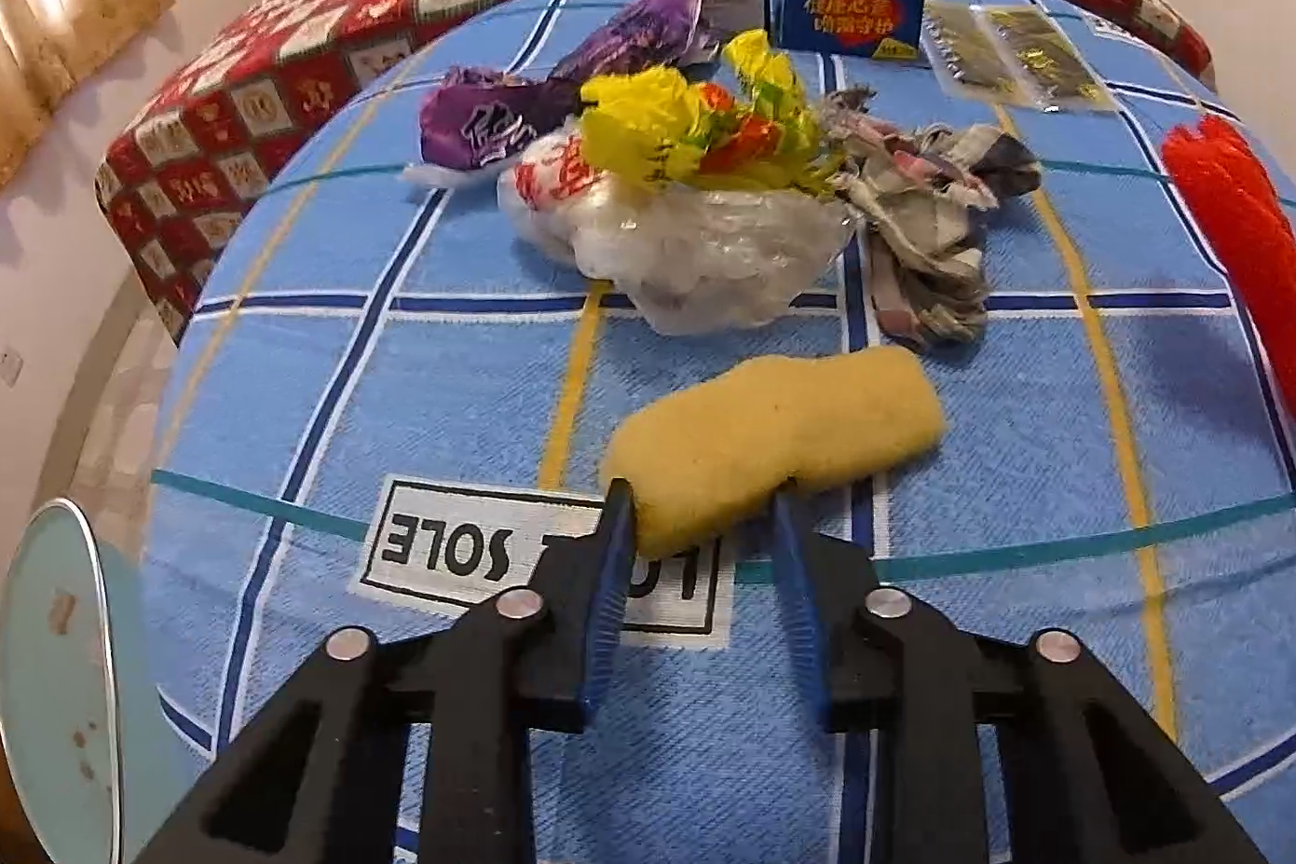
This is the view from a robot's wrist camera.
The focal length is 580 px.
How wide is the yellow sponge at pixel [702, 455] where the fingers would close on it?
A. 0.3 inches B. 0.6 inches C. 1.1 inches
C. 1.1 inches
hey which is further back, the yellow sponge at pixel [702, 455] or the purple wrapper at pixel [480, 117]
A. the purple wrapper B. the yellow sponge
A. the purple wrapper
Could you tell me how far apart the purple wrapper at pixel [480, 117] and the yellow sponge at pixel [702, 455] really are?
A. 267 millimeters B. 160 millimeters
B. 160 millimeters
